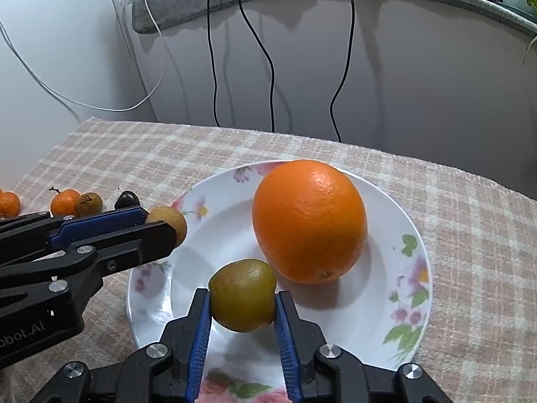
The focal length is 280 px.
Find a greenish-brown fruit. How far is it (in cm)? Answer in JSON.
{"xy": [243, 295], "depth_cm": 11.0}
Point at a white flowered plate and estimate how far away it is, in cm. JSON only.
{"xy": [408, 304], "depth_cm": 12.3}
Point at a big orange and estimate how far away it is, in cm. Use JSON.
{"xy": [309, 219], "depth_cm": 12.8}
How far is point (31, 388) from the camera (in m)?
0.138
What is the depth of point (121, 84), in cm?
50.5
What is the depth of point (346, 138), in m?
0.443
